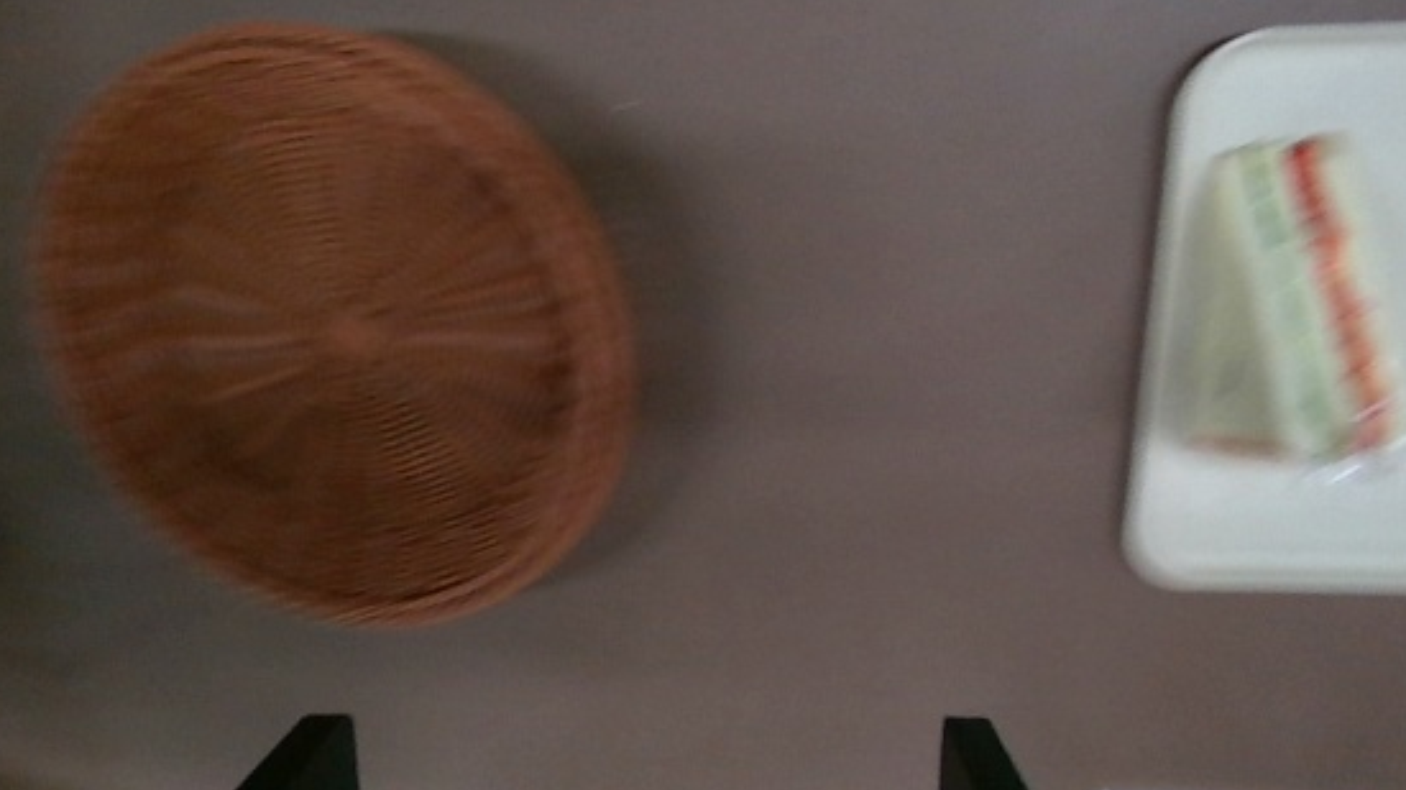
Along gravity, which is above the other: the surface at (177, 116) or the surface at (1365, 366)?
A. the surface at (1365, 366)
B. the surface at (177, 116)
A
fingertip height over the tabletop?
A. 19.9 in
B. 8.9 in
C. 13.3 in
C
